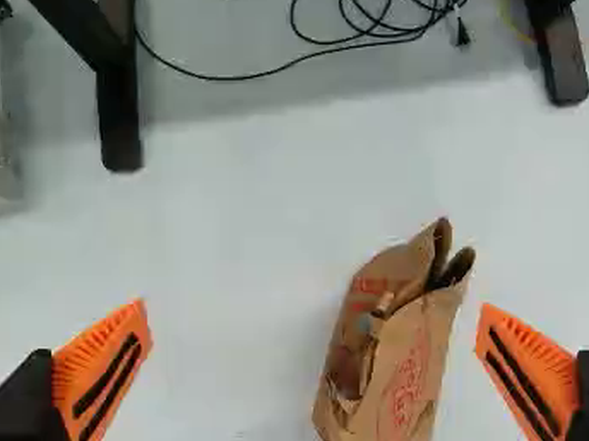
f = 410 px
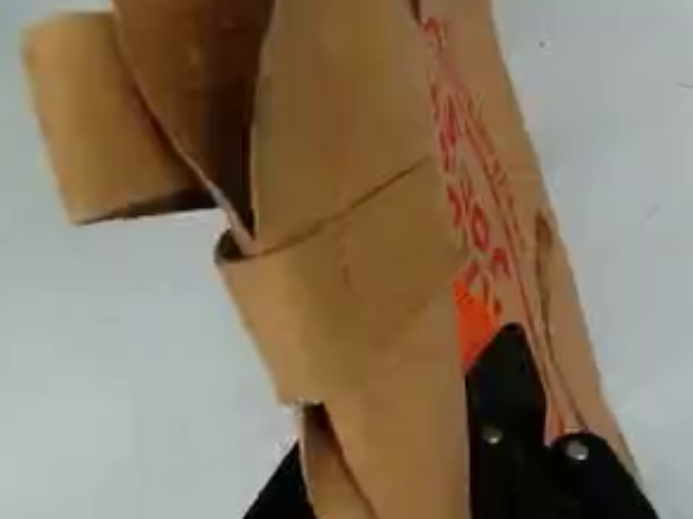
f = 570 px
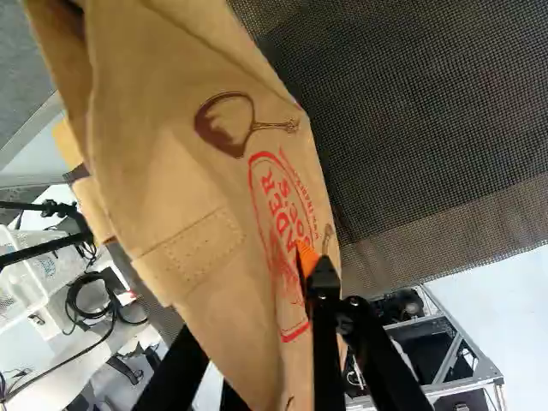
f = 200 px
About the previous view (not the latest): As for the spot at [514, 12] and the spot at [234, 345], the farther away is the spot at [234, 345].
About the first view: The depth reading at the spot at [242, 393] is 71.7 centimetres.
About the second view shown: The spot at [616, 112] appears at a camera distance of 47.3 centimetres.
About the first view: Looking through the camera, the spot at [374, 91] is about 83.8 centimetres away.
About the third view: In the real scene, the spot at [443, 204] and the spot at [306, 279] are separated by 33.6 centimetres, point to point.
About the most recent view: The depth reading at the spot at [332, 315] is 11.6 centimetres.
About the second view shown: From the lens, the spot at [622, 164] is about 48.1 centimetres away.
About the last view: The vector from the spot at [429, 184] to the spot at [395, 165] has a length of 6.5 centimetres.
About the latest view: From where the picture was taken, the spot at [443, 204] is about 34.4 centimetres away.
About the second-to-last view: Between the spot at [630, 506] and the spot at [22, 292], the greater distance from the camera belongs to the spot at [22, 292].
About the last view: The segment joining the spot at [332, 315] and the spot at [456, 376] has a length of 76.0 centimetres.
